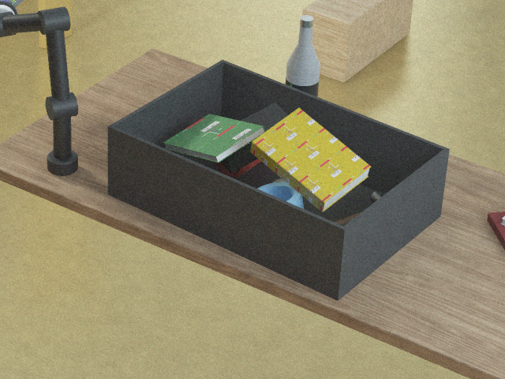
The distance from the camera to the spot at 313,370 is 4.40 metres.
The camera's distance to the spot at 431,97 is greater than its distance to the spot at 220,185 by 2.43 metres.
Seen from the camera, the book near 310,159 lies at a depth of 3.34 metres.
From the lens, the spot at 270,103 is about 3.66 metres away.
Measured from the camera, the spot at 323,225 is 3.17 metres away.
As the crow flies, the spot at 362,223 to the book near 310,159 is 0.22 metres.
